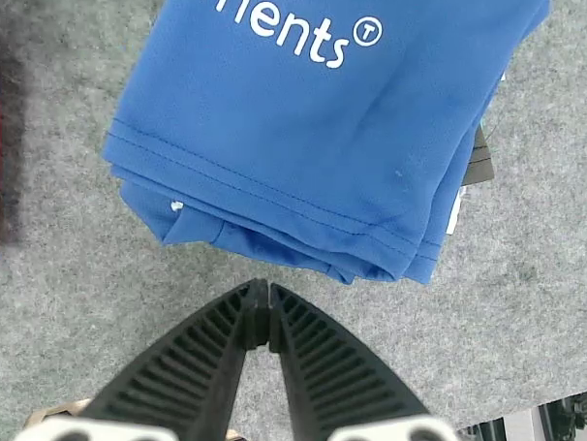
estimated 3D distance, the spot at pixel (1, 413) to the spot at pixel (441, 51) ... 31.1 centimetres
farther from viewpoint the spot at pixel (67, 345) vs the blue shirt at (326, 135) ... the spot at pixel (67, 345)
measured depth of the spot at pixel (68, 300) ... 25.6 centimetres
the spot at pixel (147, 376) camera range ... 9.0 centimetres
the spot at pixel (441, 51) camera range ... 18.9 centimetres
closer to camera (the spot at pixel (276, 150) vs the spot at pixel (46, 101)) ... the spot at pixel (276, 150)
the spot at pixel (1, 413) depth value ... 26.0 centimetres
